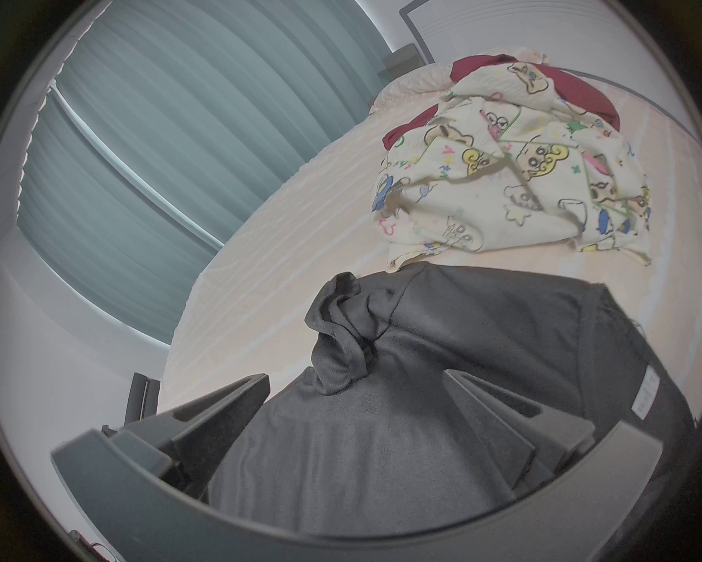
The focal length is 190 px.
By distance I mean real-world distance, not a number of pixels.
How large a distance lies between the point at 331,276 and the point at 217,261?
0.91 meters

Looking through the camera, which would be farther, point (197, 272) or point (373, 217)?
point (197, 272)

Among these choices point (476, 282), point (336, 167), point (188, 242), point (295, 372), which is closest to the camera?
point (476, 282)

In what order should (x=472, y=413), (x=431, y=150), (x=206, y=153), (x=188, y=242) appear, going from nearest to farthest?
(x=472, y=413) → (x=431, y=150) → (x=206, y=153) → (x=188, y=242)

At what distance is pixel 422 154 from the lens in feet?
0.56

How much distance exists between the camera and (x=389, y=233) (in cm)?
19.2

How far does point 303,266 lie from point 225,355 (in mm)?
243

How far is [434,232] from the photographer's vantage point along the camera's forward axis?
164mm

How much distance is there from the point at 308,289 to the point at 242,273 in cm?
32.9

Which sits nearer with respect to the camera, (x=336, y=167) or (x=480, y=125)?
(x=480, y=125)

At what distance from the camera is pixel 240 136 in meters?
0.86

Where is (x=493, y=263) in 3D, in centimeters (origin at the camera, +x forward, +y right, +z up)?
(13.6, 12.0, 1.5)

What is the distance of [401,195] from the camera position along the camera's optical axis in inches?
6.90

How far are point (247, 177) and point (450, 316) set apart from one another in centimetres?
136.1

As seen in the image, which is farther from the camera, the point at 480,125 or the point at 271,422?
the point at 271,422

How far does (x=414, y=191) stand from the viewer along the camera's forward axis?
165 millimetres

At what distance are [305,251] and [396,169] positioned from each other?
0.22 meters

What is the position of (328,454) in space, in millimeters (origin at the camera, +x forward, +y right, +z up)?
(124, -19, -145)

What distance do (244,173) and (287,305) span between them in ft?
3.88

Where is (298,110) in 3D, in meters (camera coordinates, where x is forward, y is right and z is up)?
(0.880, -0.312, 1.028)

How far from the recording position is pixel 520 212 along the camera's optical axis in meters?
0.11

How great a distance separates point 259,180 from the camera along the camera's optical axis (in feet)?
3.53

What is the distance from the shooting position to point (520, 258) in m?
0.12
